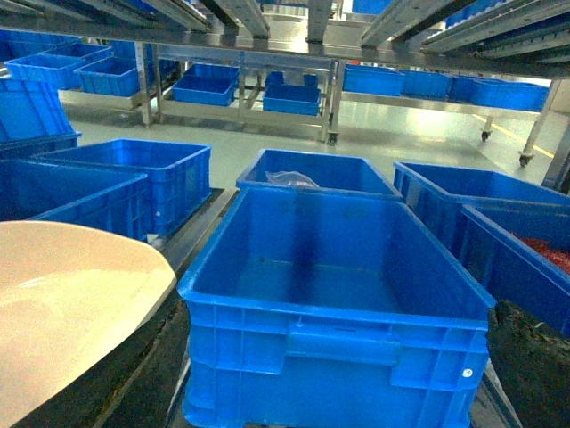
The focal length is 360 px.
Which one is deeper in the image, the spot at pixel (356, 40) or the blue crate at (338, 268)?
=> spot at pixel (356, 40)
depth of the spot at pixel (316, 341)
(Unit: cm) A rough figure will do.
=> 32
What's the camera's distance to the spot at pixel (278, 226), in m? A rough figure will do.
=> 0.75
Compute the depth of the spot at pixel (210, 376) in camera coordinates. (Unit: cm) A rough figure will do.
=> 36
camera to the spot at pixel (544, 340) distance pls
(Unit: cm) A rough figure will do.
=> 8
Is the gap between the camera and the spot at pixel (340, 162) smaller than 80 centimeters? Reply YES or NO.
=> NO.
